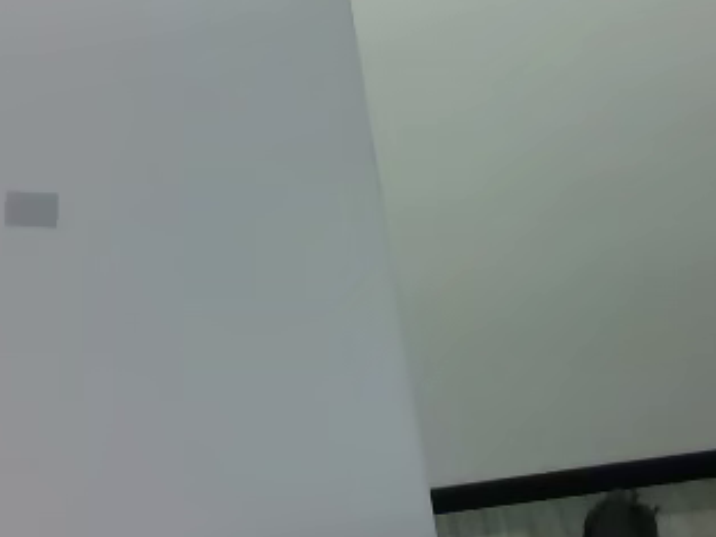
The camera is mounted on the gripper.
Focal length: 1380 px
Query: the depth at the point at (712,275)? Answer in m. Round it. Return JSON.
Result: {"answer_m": 2.87}
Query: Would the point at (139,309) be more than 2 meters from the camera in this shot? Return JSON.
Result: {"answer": false}
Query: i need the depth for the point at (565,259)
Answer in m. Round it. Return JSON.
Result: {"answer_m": 2.83}
